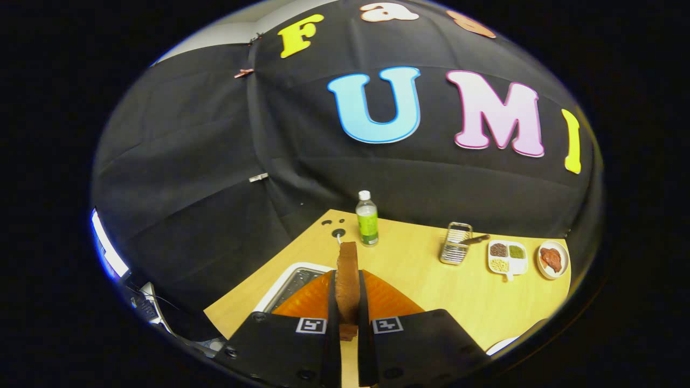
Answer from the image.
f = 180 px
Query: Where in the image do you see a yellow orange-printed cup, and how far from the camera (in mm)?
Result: no yellow orange-printed cup in view
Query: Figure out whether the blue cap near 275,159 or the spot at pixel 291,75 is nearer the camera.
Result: can't see any blue cap
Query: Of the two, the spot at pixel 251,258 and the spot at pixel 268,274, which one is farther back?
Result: spot at pixel 251,258
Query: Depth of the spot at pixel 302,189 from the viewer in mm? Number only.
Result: 889
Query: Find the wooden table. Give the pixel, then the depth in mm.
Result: 463,302, 300 mm
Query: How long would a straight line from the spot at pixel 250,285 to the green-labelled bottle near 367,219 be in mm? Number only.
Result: 456
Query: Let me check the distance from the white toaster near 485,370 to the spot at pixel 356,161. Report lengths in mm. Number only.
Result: no white toaster in this image
